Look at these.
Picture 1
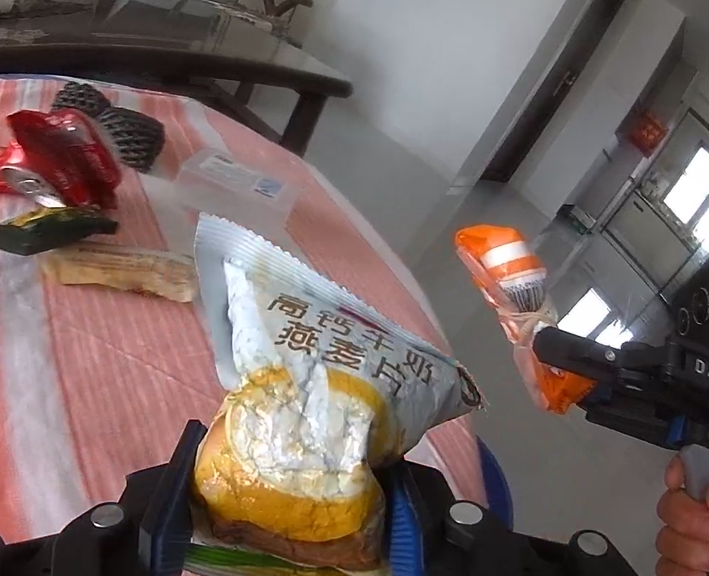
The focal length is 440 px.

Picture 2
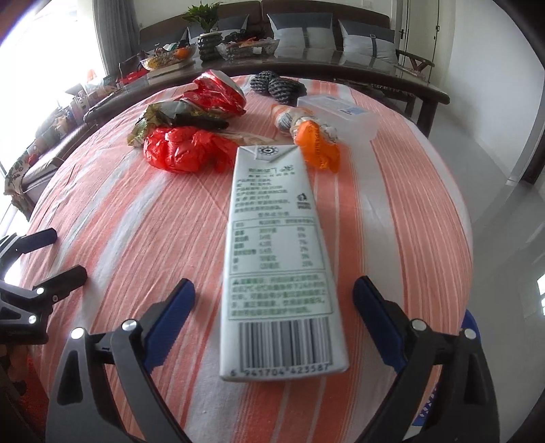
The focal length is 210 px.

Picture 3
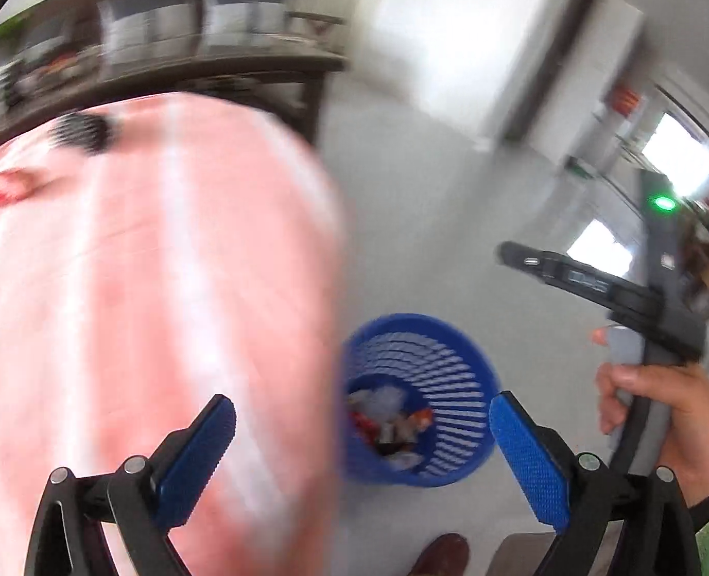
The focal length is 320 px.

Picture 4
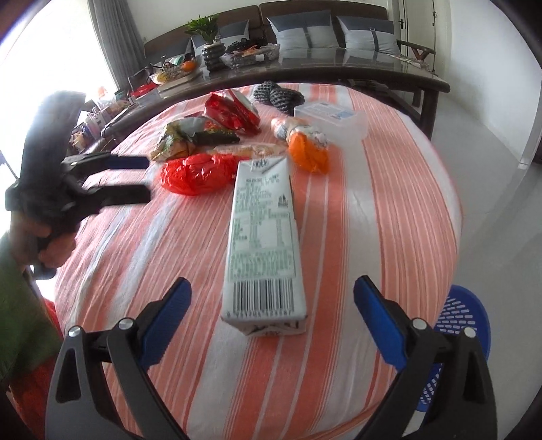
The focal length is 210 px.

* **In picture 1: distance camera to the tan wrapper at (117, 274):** 0.21 m
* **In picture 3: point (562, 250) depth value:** 1.41 m
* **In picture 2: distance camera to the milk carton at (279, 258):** 0.07 m
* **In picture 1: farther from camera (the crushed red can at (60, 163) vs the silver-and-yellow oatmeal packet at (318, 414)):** the crushed red can
